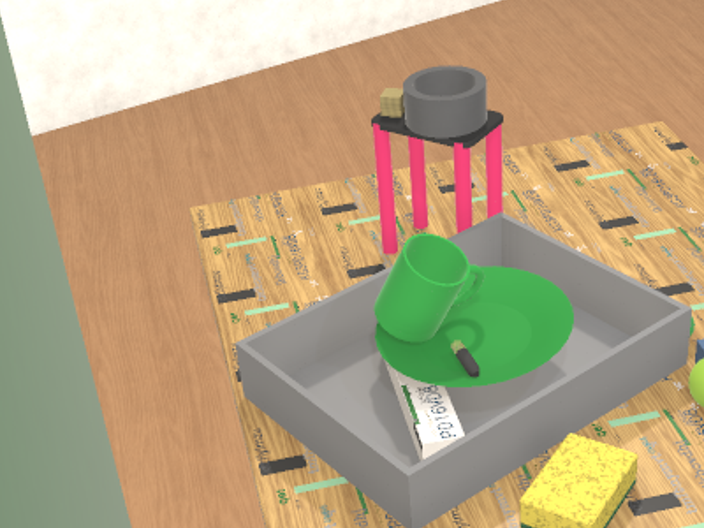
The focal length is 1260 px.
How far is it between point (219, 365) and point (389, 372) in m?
1.183

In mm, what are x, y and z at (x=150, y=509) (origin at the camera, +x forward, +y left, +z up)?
(2217, 358, -436)

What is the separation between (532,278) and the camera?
145.5 centimetres

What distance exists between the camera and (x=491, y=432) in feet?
4.067

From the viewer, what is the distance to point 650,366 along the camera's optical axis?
54.04 inches

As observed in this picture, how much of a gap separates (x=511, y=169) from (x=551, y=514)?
750 millimetres

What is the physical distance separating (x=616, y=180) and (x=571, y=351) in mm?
414

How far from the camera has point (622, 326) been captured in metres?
1.470

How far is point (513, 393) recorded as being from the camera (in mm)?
1393

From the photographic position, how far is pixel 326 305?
144.8 centimetres

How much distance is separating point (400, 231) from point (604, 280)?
13.50 inches

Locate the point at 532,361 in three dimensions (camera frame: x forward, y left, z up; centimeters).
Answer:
(133.9, -19.1, -10.4)

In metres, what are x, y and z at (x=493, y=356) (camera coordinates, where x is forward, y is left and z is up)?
(1.376, -0.154, -0.101)

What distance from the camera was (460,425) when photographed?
1.297 metres

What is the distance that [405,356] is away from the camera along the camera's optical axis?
54.66 inches

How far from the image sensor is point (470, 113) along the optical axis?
1.514 metres

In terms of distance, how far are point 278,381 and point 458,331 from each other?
0.722 feet
